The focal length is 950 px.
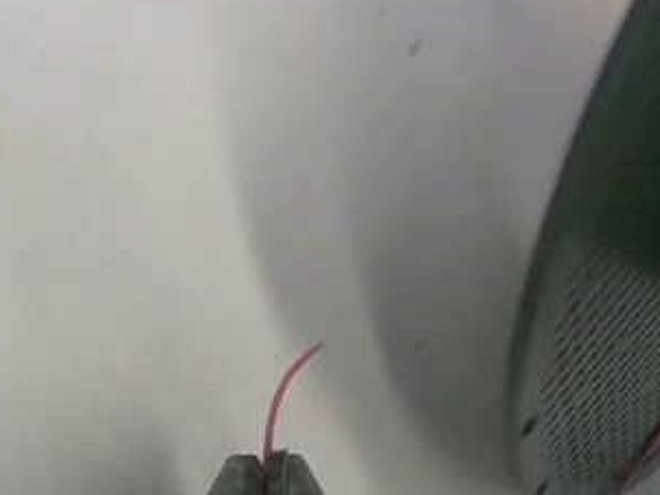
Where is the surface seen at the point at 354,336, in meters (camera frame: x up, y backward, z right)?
(-0.021, -0.221, 0.005)

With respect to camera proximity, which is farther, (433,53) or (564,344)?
(433,53)

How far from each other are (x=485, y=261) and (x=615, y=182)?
95mm

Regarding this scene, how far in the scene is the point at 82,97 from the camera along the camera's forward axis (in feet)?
0.66

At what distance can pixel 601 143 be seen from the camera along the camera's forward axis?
0.509 ft

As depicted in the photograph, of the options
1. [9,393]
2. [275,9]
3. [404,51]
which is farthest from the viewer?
[404,51]

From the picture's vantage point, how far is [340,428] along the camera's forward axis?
208mm

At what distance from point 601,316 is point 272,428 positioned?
0.07 meters

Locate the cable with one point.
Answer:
[270,426]

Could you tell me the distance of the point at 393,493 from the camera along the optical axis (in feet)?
0.69

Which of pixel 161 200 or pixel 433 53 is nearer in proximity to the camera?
pixel 161 200

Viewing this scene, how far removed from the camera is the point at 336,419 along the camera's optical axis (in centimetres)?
20.8

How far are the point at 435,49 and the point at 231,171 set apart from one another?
0.291ft

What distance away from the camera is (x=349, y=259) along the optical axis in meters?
0.23

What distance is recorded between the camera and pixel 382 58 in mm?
264

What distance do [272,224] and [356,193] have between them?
2.8 cm

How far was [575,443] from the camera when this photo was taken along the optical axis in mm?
208

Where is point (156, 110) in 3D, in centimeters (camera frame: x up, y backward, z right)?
(3.0, -21.2, -3.8)
